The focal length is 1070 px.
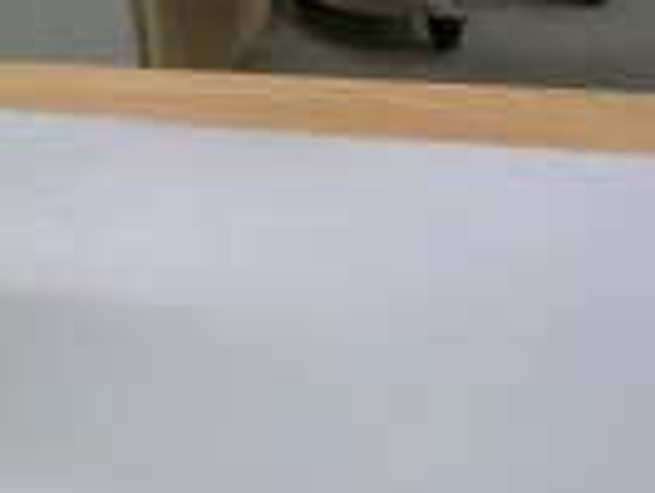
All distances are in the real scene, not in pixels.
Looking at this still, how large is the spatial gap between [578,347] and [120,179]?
185 mm

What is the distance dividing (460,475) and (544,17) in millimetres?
1925

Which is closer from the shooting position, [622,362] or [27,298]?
[622,362]

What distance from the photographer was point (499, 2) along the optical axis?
7.141 feet

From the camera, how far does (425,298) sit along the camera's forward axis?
0.344 meters

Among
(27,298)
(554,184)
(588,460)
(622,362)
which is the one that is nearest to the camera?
(588,460)

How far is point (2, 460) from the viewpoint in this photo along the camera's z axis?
28.6cm

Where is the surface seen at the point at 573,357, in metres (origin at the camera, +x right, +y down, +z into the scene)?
(0.067, 0.030, 0.319)

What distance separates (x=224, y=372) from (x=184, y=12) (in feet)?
4.735

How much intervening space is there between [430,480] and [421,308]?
7.2 cm

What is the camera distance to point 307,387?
0.310 metres

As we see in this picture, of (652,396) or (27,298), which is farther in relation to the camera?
(27,298)

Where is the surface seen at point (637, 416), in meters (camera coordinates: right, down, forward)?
(0.078, 0.043, 0.298)

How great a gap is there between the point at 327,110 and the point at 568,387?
22.8cm

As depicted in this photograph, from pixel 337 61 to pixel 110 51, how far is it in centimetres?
50.2

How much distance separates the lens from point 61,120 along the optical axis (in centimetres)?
46.1

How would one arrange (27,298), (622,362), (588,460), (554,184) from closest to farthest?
(588,460), (622,362), (27,298), (554,184)

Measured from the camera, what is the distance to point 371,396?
0.306m

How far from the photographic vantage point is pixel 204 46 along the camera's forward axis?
178.7 centimetres

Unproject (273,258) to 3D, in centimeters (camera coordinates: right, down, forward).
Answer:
(-1.9, 0.4, 36.4)

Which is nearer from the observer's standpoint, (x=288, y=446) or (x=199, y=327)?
(x=288, y=446)

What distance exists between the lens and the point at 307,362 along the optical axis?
1.049 ft

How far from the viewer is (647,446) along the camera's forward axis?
289mm
